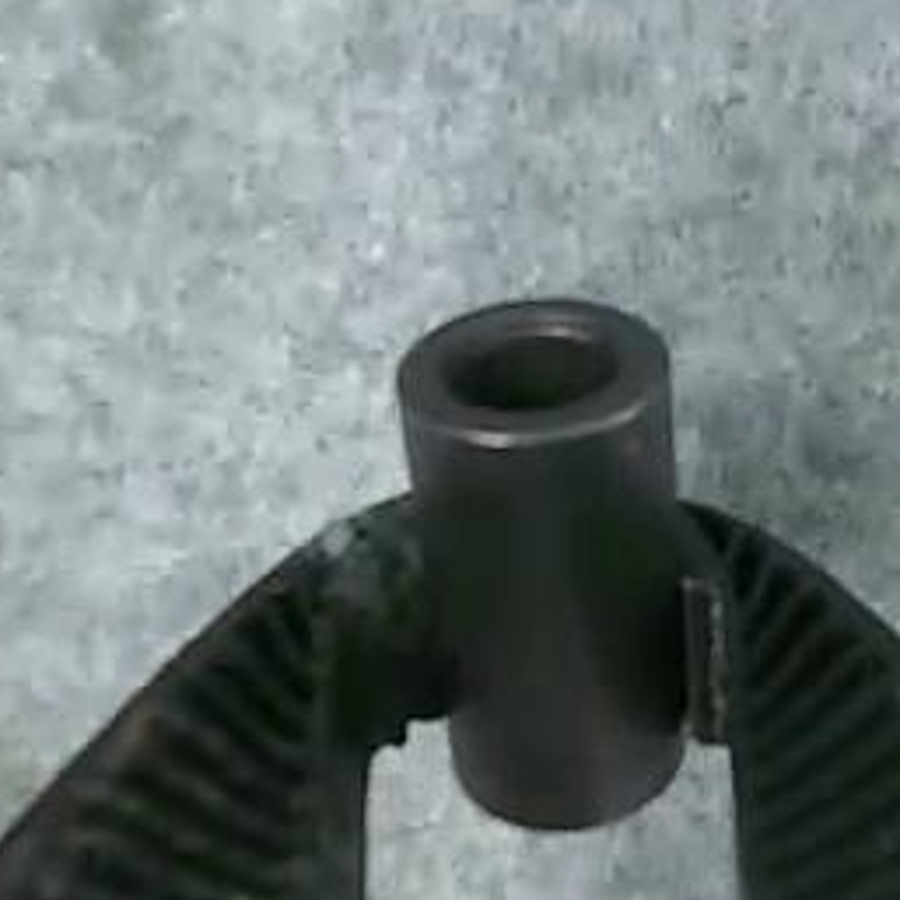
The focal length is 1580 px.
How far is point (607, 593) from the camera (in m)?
0.113
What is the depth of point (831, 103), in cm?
13.9
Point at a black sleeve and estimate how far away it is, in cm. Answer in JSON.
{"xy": [544, 548], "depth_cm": 11.0}
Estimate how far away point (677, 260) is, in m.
0.139
